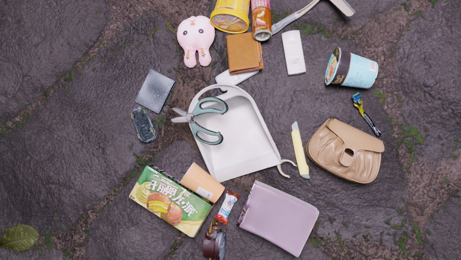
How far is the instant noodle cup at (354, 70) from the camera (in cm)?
94.5
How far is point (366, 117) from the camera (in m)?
0.955
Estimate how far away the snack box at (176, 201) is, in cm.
101.0
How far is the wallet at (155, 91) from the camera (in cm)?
106.7
